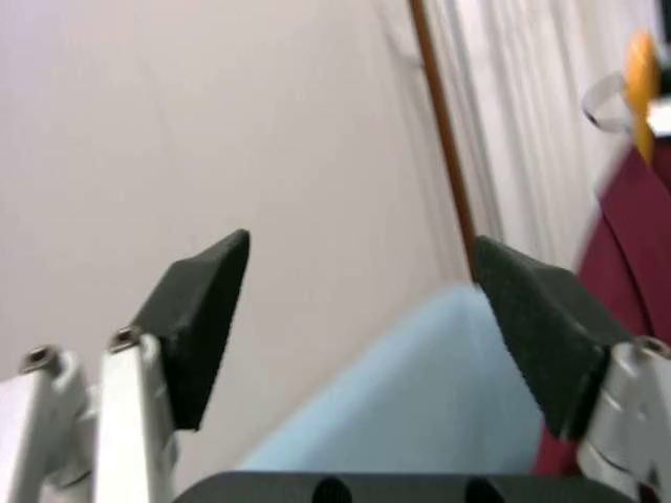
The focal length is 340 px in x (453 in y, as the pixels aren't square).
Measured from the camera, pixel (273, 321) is 75.3 cm away.
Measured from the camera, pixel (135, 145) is 62.7 cm away.
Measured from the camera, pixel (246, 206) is 74.5 cm away.
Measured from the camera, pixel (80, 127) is 57.6 cm away.
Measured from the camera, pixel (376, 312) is 93.4 cm away.
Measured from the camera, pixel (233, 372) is 68.7 cm away.
